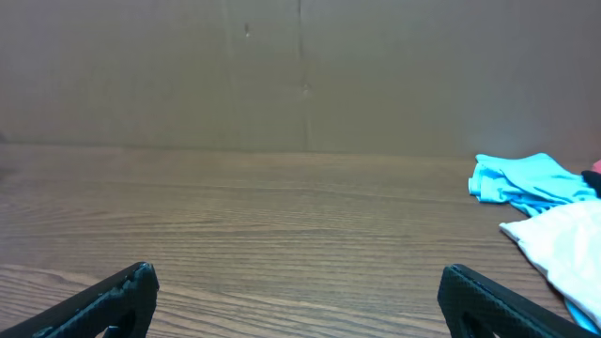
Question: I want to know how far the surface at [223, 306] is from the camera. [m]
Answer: 0.305

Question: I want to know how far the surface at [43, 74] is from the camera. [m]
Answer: 0.671

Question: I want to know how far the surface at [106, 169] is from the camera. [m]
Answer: 0.616

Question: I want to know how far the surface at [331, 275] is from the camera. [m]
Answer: 0.334

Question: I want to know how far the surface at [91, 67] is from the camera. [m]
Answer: 0.641

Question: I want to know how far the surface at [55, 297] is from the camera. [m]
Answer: 0.326

